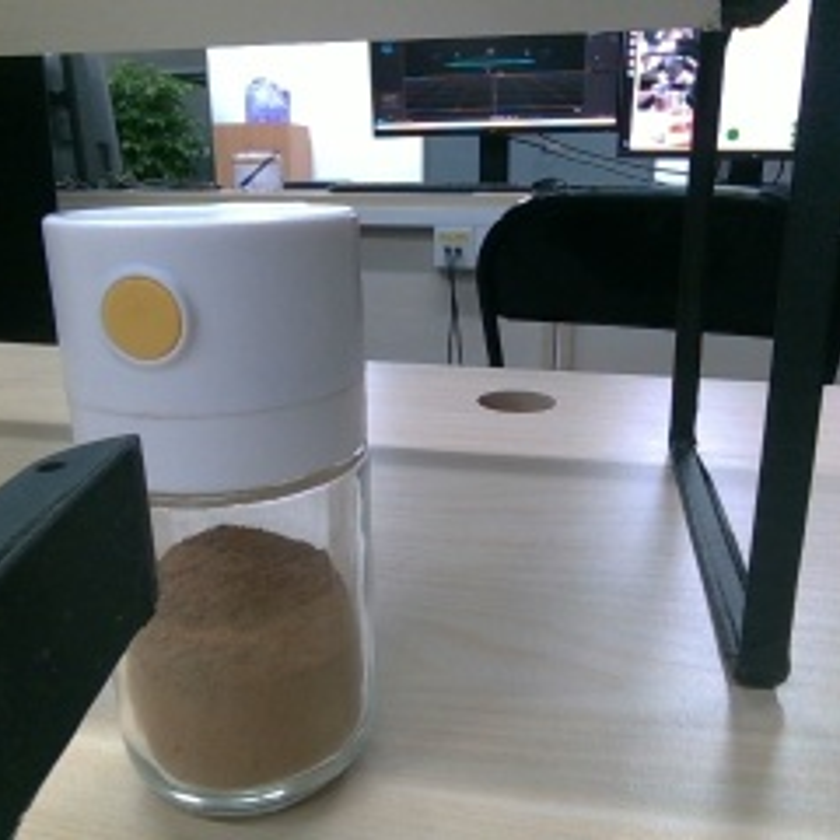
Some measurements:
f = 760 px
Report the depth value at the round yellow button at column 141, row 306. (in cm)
12.6 cm
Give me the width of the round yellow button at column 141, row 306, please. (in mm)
14 mm
